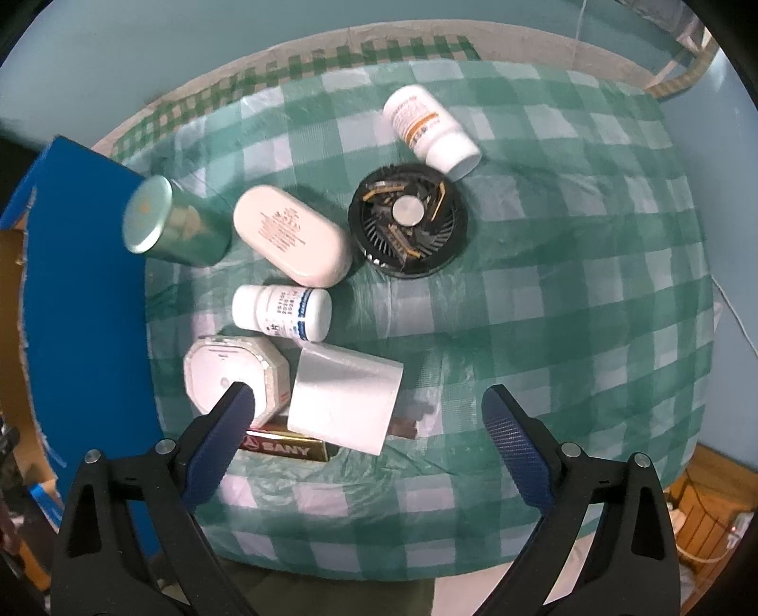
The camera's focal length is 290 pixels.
Question: Determine the distance from the green checked tablecloth near (569, 308) to the teal can near (175, 223). Answer in cm.
Answer: 22.3

Question: Determine the distance from the black fan near (408, 218) to the oval white case near (289, 237). Answer in cm.
Answer: 5.9

Question: Determine the distance from the small white bottle near (284, 313) to the SANY pack near (289, 448). Answer in cm.
Answer: 8.0

Question: Determine the distance from the white charger block near (346, 398) to the white pill bottle near (427, 128). Answer in cm.
Answer: 14.3

